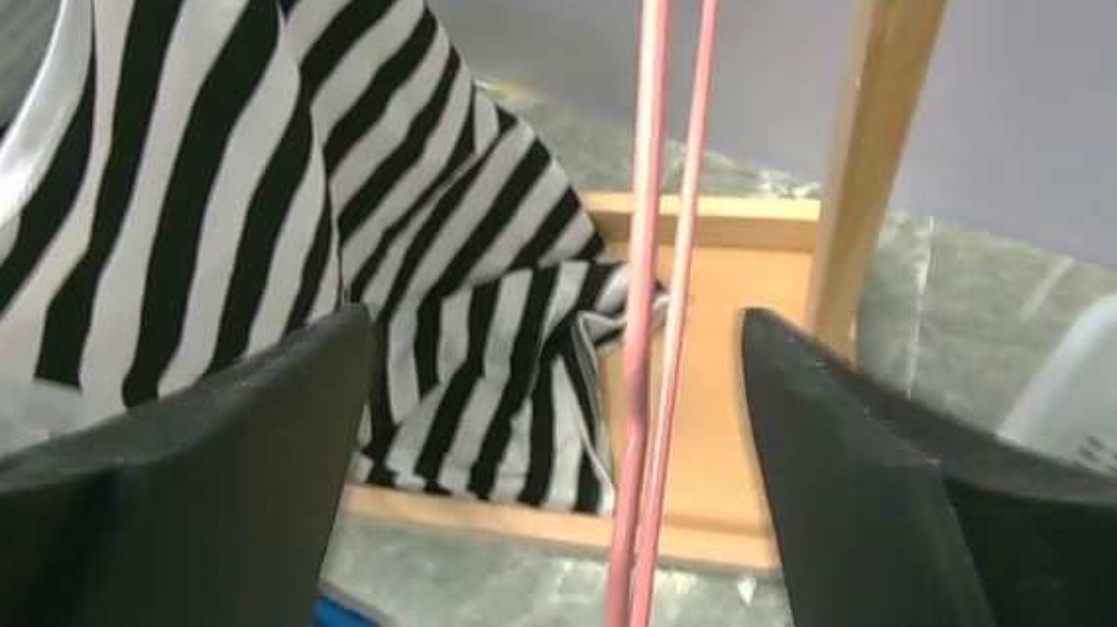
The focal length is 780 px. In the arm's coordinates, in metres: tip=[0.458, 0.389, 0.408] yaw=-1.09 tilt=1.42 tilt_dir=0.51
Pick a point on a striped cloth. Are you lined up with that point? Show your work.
Striped cloth: pixel (256, 142)
Where the gripper would land if it went straight down: (693, 574)
Offset right in the image ≈ -0.152 m
Offset up in the image ≈ 0.134 m
Image right, in the arm's axes = (cos(yaw), sin(yaw)) = (cos(-1.09), sin(-1.09)) = (0.462, -0.887)
Image up, in the arm's axes = (-sin(yaw), cos(yaw)) = (0.887, 0.462)
Move = offset right × image right + offset up × image up = -0.152 × (0.462, -0.887) + 0.134 × (0.887, 0.462) = (0.049, 0.197) m
Target = tip + move = (0.458, 0.389) + (0.049, 0.197) = (0.507, 0.586) m
Length of the move = √(0.049² + 0.197²) = 0.203 m
Lined up (within 0.02 m)? 0.203 ≥ 0.02, so no
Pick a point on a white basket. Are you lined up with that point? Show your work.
White basket: pixel (1108, 403)
Where the gripper would land if it went straight down: (693, 574)
Offset right in the image ≈ 0.251 m
Offset up in the image ≈ 0.087 m
Image right, in the arm's axes = (cos(yaw), sin(yaw)) = (cos(-1.09), sin(-1.09)) = (0.462, -0.887)
Image up, in the arm's axes = (-sin(yaw), cos(yaw)) = (0.887, 0.462)
Move = offset right × image right + offset up × image up = 0.251 × (0.462, -0.887) + 0.087 × (0.887, 0.462) = (0.193, -0.182) m
Target = tip + move = (0.458, 0.389) + (0.193, -0.182) = (0.651, 0.207) m
Length of the move = √(0.193² + (-0.182)²) = 0.265 m
Lined up (within 0.02 m)? 0.265 ≥ 0.02, so no
